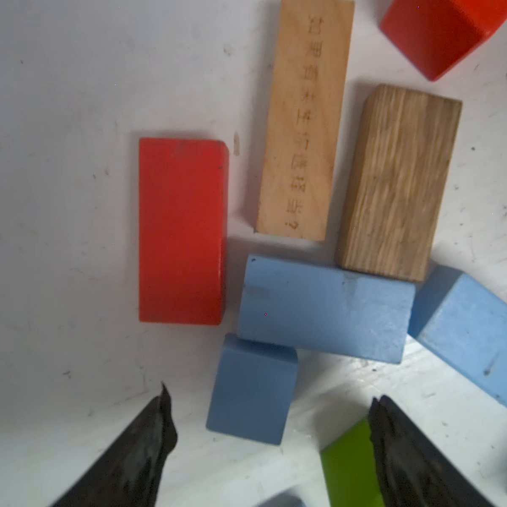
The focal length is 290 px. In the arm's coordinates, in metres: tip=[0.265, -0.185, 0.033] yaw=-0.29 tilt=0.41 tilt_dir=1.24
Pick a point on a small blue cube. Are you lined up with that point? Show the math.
Small blue cube: at (250, 385)
Where the gripper would land: (268, 392)
Offset right in the picture ≈ -0.006 m
Offset up in the picture ≈ 0.002 m
Picture right, in the arm's axes = (cos(yaw), sin(yaw)) = (cos(-0.29), sin(-0.29)) = (0.958, -0.286)
Picture up, in the arm's axes = (-sin(yaw), cos(yaw)) = (0.286, 0.958)
Move = offset right * picture right + offset up * picture up = -0.006 * (0.958, -0.286) + 0.002 * (0.286, 0.958) = (-0.005, 0.004) m
Goal = tip + move = (0.265, -0.185) + (-0.005, 0.004) = (0.260, -0.181) m
Distance to move = sqrt((-0.005)^2 + 0.004^2) = 0.006 m
Lined up (within 0.02 m)? 0.006 < 0.02, so yes
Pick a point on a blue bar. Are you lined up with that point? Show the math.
Blue bar: at (326, 307)
Where the gripper would land: (268, 392)
Offset right in the picture ≈ 0.021 m
Offset up in the picture ≈ 0.029 m
Picture right, in the arm's axes = (cos(yaw), sin(yaw)) = (cos(-0.29), sin(-0.29)) = (0.958, -0.286)
Picture up, in the arm's axes = (-sin(yaw), cos(yaw)) = (0.286, 0.958)
Move = offset right * picture right + offset up * picture up = 0.021 * (0.958, -0.286) + 0.029 * (0.286, 0.958) = (0.028, 0.022) m
Goal = tip + move = (0.265, -0.185) + (0.028, 0.022) = (0.293, -0.163) m
Distance to move = sqrt(0.028^2 + 0.022^2) = 0.036 m
Lined up (within 0.02 m)? 0.036 >= 0.02, so no
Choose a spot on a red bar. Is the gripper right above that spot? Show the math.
Red bar: at (180, 229)
Where the gripper would land: (268, 392)
Offset right in the picture ≈ -0.030 m
Offset up in the picture ≈ 0.056 m
Picture right, in the arm's axes = (cos(yaw), sin(yaw)) = (cos(-0.29), sin(-0.29)) = (0.958, -0.286)
Picture up, in the arm's axes = (-sin(yaw), cos(yaw)) = (0.286, 0.958)
Move = offset right * picture right + offset up * picture up = -0.030 * (0.958, -0.286) + 0.056 * (0.286, 0.958) = (-0.013, 0.062) m
Goal = tip + move = (0.265, -0.185) + (-0.013, 0.062) = (0.252, -0.123) m
Distance to move = sqrt((-0.013)^2 + 0.062^2) = 0.063 m
Lined up (within 0.02 m)? 0.063 >= 0.02, so no
